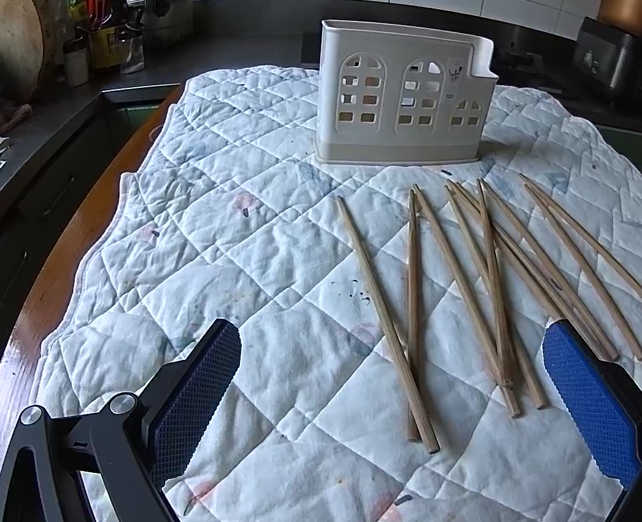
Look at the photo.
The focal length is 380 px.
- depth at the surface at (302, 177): 36.9 cm
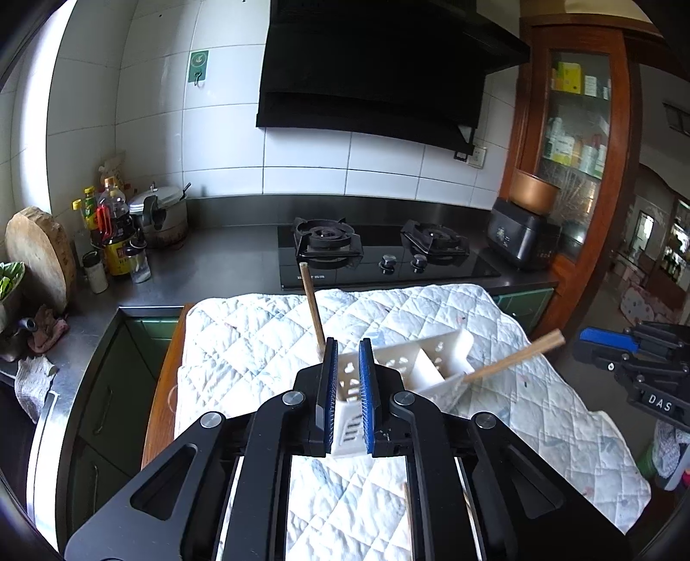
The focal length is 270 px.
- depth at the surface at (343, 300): 58.3 cm
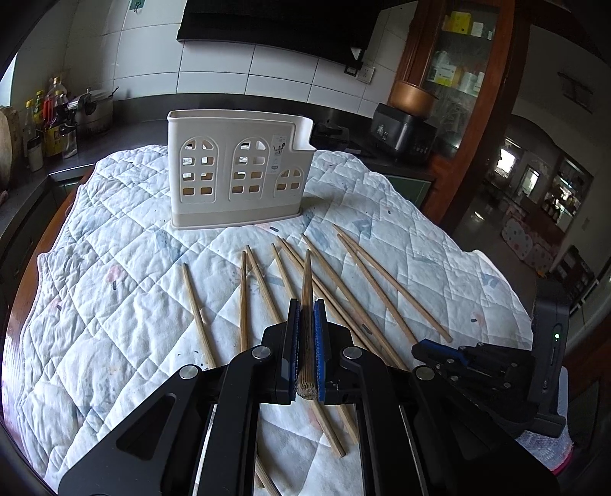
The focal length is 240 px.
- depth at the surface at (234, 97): 88.4 cm
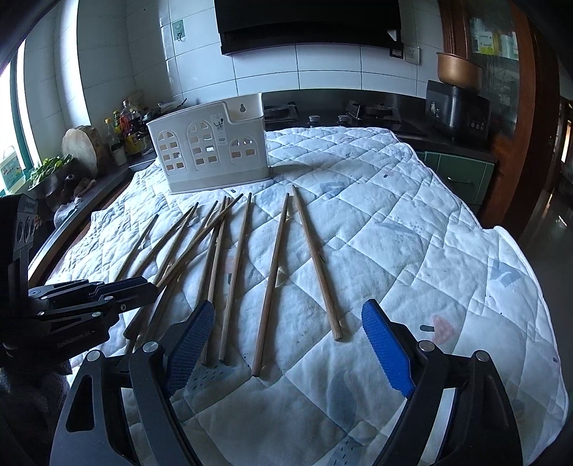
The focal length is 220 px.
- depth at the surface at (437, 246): 20.7 cm
